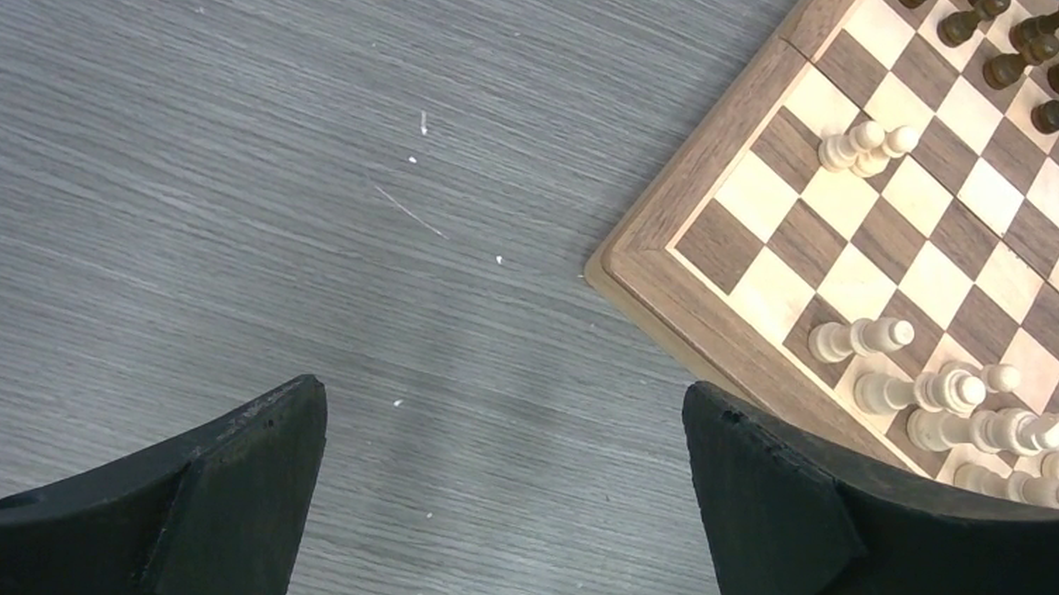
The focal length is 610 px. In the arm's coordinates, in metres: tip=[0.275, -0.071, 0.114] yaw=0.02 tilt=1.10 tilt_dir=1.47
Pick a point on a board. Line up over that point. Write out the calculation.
Board: pixel (764, 245)
Spot straight below the gripper: (447, 417)
Gap right in the image ≈ 0.129 m
Gap up in the image ≈ 0.072 m
Image right, in the arm's axes = (cos(yaw), sin(yaw)) = (cos(0.02), sin(0.02)) = (1.000, 0.020)
Image up, in the arm's axes = (-sin(yaw), cos(yaw)) = (-0.020, 1.000)
Move = gap right × image right + gap up × image up = 0.129 × (1.000, 0.020) + 0.072 × (-0.020, 1.000) = (0.128, 0.075) m
Goal = tip + move = (0.275, -0.071) + (0.128, 0.075) = (0.403, 0.004) m
Length of the move = √(0.128² + 0.075²) = 0.148 m
Lined up before the move (within 0.02 m)? 0.148 ≥ 0.02, so no
